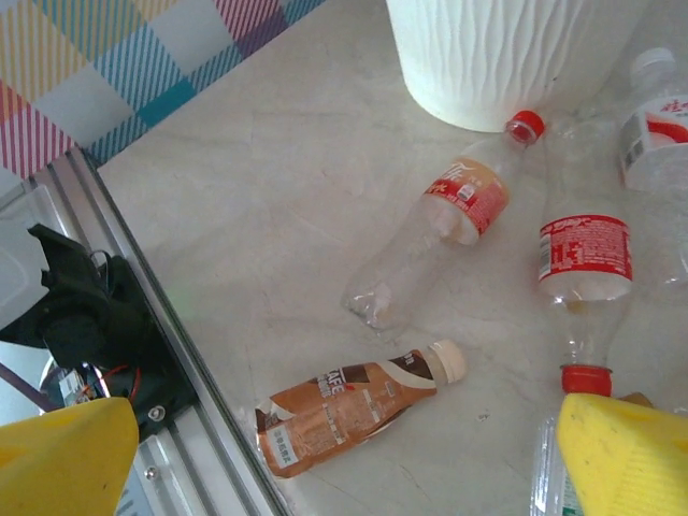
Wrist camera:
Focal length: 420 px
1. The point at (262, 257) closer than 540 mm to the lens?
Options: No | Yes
Yes
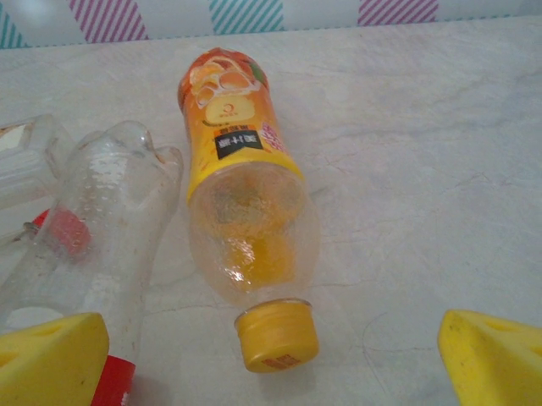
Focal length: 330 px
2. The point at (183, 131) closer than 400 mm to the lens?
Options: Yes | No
Yes
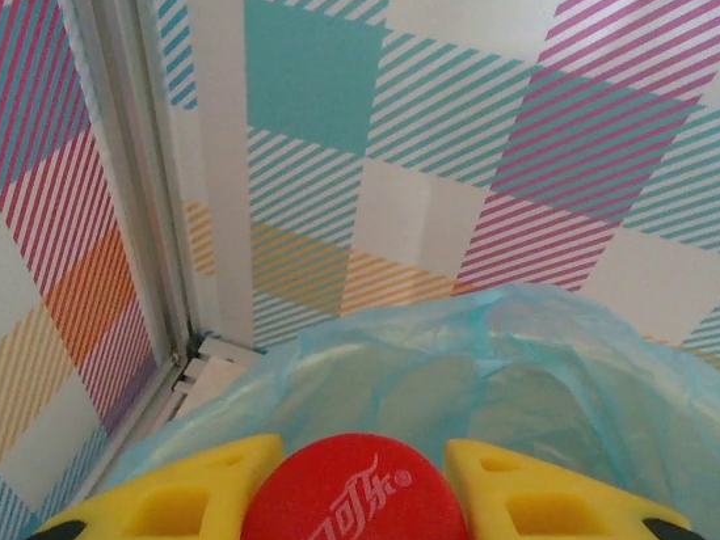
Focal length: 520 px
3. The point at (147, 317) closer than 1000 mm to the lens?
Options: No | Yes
Yes
